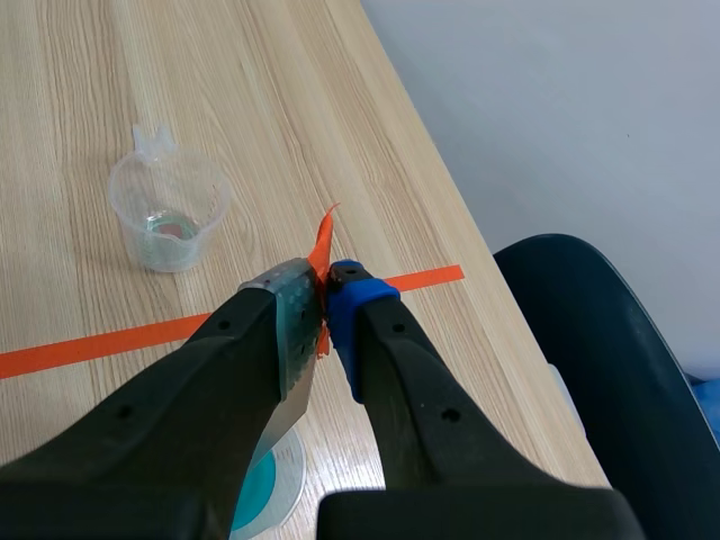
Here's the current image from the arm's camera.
For pixel 470,24 and pixel 365,196, which is farther from the camera?
Pixel 470,24.
For pixel 415,207 and pixel 181,372, which is farther from the camera?
Pixel 415,207.
For pixel 214,260 and pixel 621,212, which is farther from the camera?
Pixel 621,212.
Quick sanity check: pixel 491,174 more than 250 centimetres out from the camera? Return a boolean.
False
